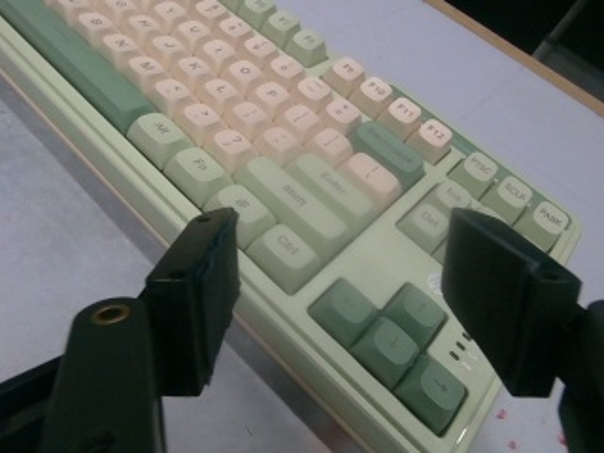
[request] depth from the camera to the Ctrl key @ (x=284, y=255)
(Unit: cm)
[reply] 14.2 centimetres
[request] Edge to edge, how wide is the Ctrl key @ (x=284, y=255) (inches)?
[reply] 0.9 inches
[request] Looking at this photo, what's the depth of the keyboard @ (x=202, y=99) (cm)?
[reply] 18.4 centimetres
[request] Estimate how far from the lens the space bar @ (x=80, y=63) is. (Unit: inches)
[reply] 6.8 inches
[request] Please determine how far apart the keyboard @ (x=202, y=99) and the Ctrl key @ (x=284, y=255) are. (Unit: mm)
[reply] 88 millimetres
